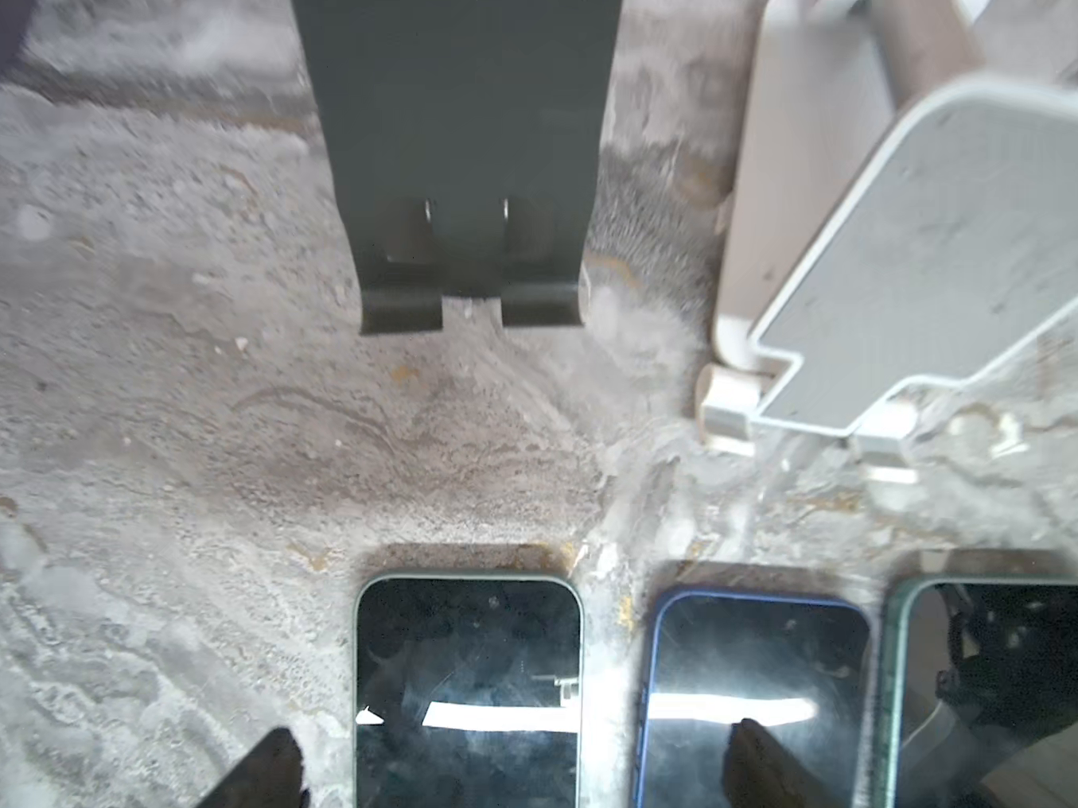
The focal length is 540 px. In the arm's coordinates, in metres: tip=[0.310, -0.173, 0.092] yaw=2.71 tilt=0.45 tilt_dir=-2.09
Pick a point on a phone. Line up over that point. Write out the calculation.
Phone: at (466, 709)
Where the gripper would land: (496, 618)
Error right in the picture ≈ -0.008 m
Error up in the picture ≈ -0.027 m
Picture right, in the arm's axes = (cos(yaw), sin(yaw)) = (cos(2.71), sin(2.71)) = (-0.908, 0.418)
Picture up, in the arm's axes = (-sin(yaw), cos(yaw)) = (-0.418, -0.908)
Move = error right × picture right + error up × picture up = -0.008 × (-0.908, 0.418) + (-0.027) × (-0.418, -0.908) = (0.019, 0.021) m
Target = tip + move = (0.310, -0.173) + (0.019, 0.021) = (0.329, -0.152) m
Length of the move = √(0.019² + 0.021²) = 0.028 m
Lined up to begin with (within 0.02 m)? 0.028 ≥ 0.02, so no
